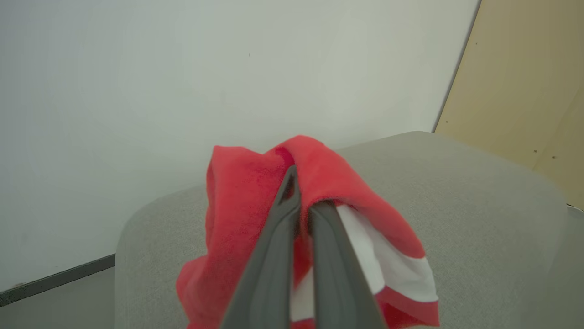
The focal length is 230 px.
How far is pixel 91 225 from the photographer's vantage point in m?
0.637

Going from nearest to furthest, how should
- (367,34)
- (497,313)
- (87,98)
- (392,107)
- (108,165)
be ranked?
(497,313) → (87,98) → (108,165) → (367,34) → (392,107)

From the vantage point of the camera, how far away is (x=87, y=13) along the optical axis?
0.406 meters

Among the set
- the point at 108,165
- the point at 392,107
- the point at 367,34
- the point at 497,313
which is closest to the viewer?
the point at 497,313

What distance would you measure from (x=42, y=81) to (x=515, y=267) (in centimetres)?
90.7

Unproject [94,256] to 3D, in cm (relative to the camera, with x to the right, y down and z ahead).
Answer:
(-61.6, 29.5, 68.3)

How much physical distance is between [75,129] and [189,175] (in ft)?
1.005

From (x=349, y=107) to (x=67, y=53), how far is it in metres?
0.855

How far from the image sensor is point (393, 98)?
1.028 m

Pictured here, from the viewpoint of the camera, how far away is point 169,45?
0.510m

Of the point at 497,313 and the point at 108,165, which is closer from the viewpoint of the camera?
the point at 497,313

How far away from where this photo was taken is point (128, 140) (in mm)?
573

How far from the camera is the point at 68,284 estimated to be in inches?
21.08

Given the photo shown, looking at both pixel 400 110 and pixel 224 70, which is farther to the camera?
pixel 400 110

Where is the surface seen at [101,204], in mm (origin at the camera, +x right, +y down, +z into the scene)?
(-534, 118, 620)

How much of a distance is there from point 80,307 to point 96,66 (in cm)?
55.0

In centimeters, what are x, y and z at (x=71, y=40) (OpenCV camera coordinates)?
(-42.7, -23.6, 41.5)

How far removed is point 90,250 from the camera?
671 mm

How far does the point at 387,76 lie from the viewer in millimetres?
953

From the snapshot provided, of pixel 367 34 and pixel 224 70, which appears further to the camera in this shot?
pixel 367 34

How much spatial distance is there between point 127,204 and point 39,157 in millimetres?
241

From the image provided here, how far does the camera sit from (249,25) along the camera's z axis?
22.50 inches

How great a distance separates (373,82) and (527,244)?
741mm
